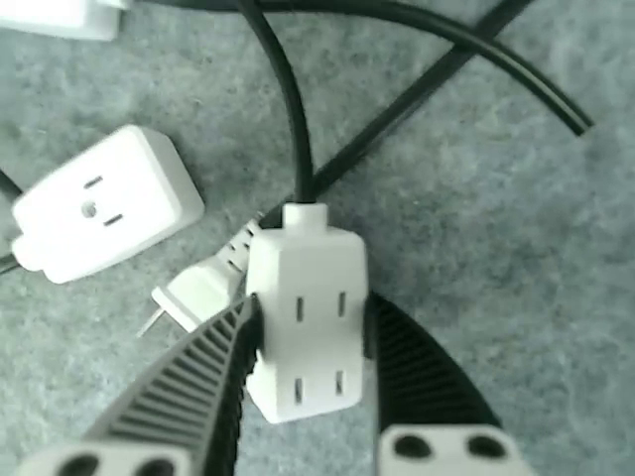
Sanity check: how long is the white two-socket outlet block at pixel (303,348) really (metres)? Number only.
0.05

What is the distance between the loose plug at pixel (198,290) and the single outlet at pixel (99,213), measured point to point (metres)? Number only.
0.03

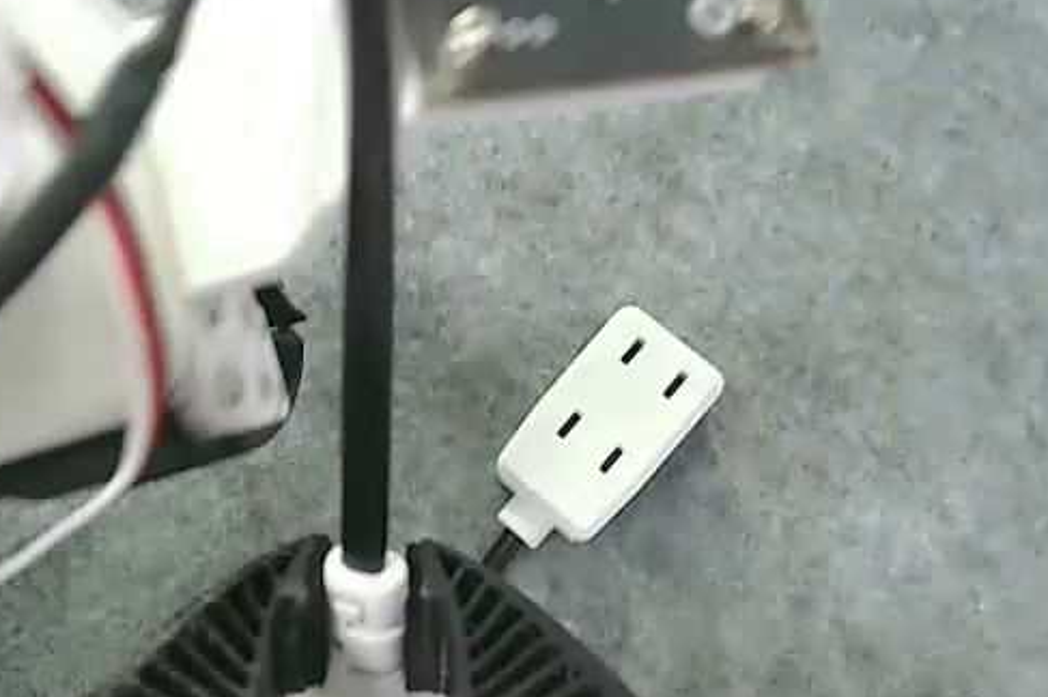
Sanity check: how long is the white outlet socket at pixel (610,427) really (metres)? Number only.
0.06

